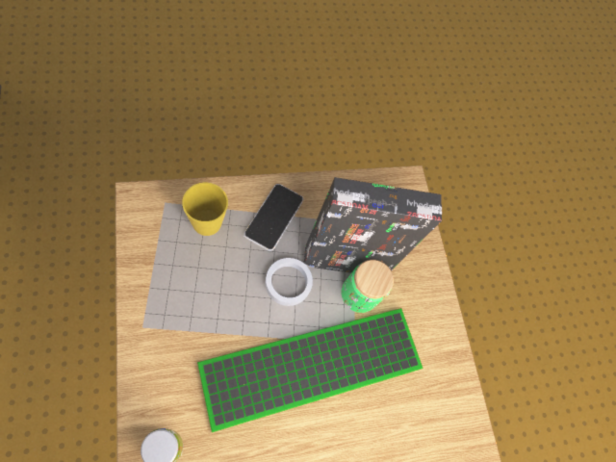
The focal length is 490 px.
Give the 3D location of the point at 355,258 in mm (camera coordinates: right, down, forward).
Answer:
(96, 55, 985)

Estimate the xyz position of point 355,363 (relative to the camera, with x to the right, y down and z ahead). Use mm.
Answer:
(95, 265, 981)

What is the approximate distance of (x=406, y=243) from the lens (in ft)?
2.934

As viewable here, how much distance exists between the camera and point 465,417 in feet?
3.242

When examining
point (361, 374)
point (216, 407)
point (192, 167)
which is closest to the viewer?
point (216, 407)

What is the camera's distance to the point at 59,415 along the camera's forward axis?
141.6 cm

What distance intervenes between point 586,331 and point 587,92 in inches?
44.88

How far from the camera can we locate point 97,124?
5.897 ft

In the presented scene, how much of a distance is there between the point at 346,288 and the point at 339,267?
0.058 metres

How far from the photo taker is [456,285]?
177.4cm

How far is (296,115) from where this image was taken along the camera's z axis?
195.3 centimetres

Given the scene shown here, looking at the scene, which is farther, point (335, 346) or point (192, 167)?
point (192, 167)

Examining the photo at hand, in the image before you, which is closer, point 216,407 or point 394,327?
point 216,407

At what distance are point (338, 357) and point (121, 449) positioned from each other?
16.84 inches

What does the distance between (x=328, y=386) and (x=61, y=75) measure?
159.7 cm

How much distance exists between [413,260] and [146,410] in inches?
24.80

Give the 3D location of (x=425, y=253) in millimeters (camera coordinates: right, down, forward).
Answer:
(269, 52, 1117)

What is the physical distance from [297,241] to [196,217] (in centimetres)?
22.5

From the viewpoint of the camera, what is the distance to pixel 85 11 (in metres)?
1.987

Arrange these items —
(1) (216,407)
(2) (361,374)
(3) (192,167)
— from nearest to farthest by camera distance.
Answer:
1. (1) (216,407)
2. (2) (361,374)
3. (3) (192,167)

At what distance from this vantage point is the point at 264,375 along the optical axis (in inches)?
37.07

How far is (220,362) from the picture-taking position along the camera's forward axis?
939 mm
